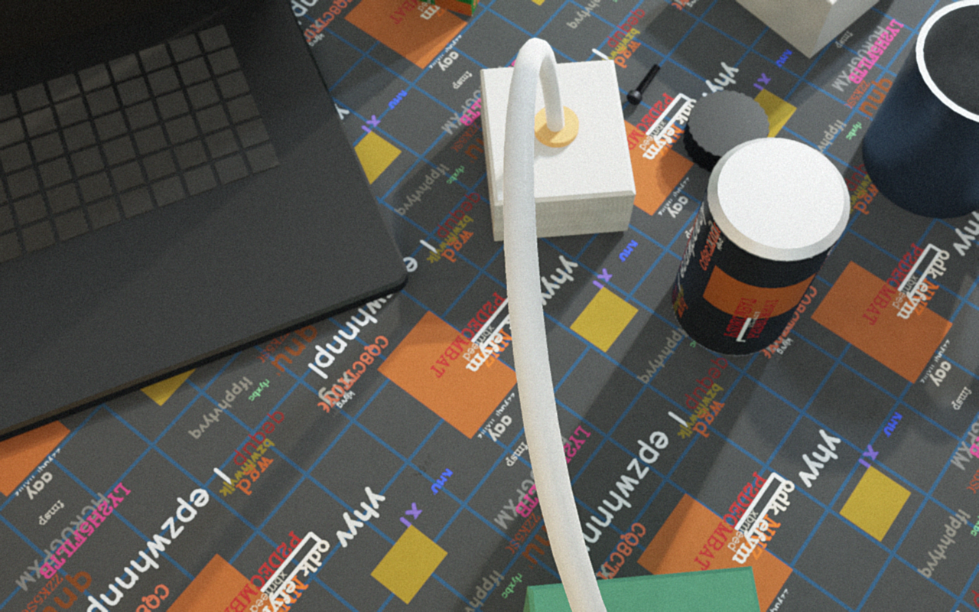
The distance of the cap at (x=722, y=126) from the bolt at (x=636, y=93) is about 5.7 cm.
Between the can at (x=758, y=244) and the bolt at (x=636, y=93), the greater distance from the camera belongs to the bolt.
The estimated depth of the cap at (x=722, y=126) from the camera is 65.7 cm.
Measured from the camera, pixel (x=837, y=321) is 62.4 cm away.
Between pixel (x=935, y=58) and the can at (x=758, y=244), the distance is 22.1 cm.
